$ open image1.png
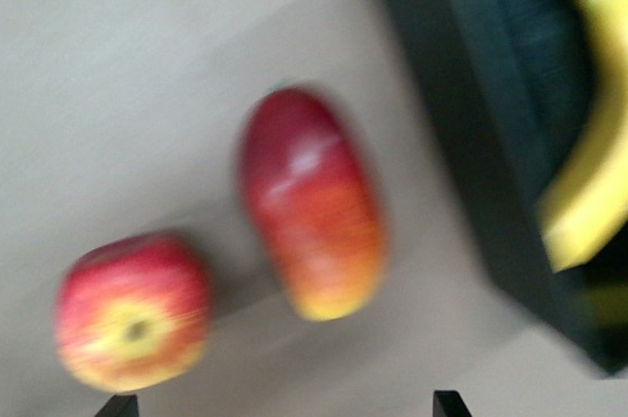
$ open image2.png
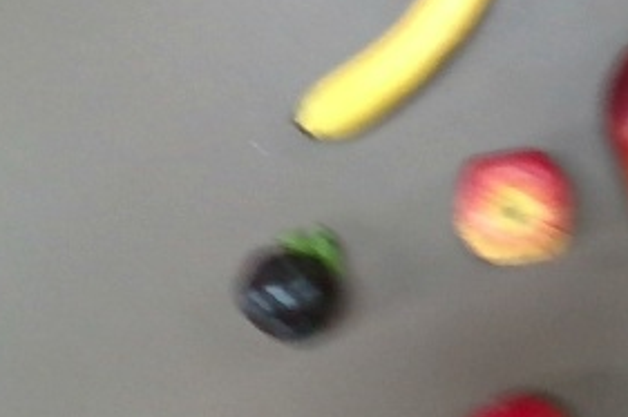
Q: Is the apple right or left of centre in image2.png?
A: right
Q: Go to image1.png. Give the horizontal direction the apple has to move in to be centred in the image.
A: right
